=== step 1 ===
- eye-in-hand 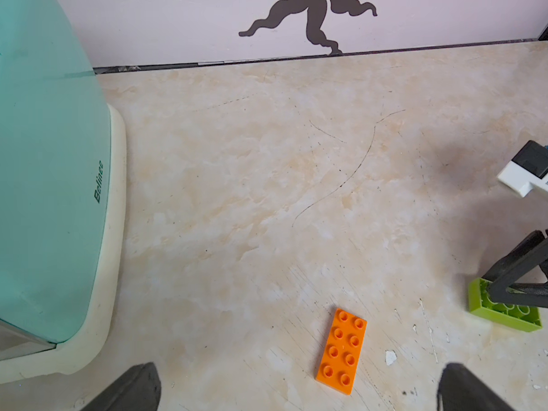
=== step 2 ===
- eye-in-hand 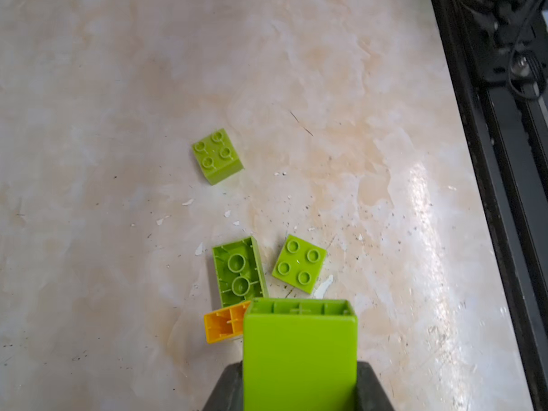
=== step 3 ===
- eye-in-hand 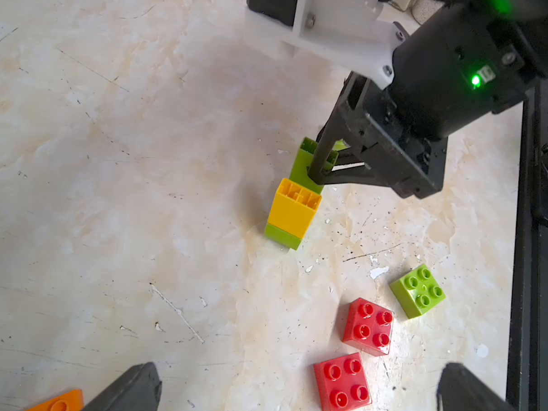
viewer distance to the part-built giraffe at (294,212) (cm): 22.6
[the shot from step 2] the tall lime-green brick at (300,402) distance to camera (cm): 8.2
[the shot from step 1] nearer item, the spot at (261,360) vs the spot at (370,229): spot at (261,360)
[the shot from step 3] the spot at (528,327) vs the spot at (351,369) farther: spot at (528,327)
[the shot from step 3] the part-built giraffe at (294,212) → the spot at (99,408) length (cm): 16.6
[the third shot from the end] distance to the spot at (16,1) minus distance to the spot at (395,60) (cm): -33.0
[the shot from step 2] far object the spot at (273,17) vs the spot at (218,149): spot at (273,17)
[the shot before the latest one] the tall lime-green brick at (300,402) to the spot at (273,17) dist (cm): 33.5
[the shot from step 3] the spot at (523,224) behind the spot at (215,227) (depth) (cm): 6.3
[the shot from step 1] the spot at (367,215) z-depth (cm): 36.6
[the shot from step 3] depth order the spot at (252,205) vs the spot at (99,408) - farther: spot at (252,205)
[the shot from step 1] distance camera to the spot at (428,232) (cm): 36.1
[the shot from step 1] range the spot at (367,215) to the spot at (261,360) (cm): 19.5
